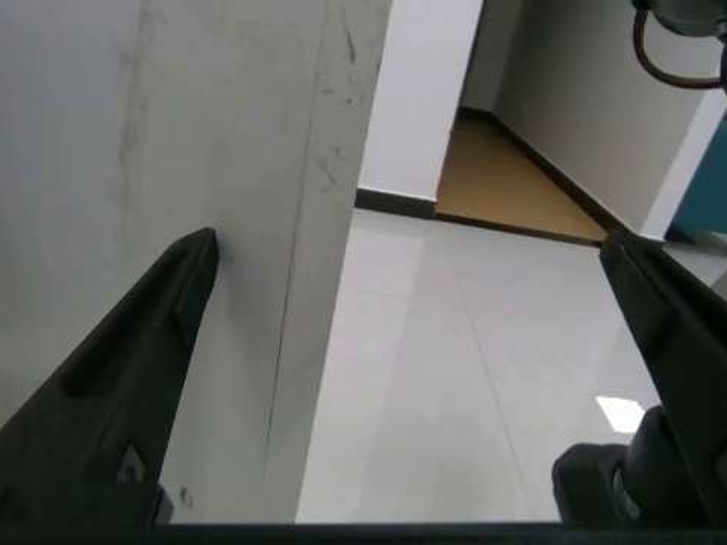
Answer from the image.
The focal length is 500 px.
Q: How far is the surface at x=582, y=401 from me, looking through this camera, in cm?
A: Depth: 105.9cm.
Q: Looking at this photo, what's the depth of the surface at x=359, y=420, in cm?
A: Looks like 89.4cm.
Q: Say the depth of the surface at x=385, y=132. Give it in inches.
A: Approximately 68.0in.
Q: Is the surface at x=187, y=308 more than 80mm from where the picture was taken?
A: yes
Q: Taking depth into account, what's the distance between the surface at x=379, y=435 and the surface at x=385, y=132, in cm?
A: It's about 115.9cm.
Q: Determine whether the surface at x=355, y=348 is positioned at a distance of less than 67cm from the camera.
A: no
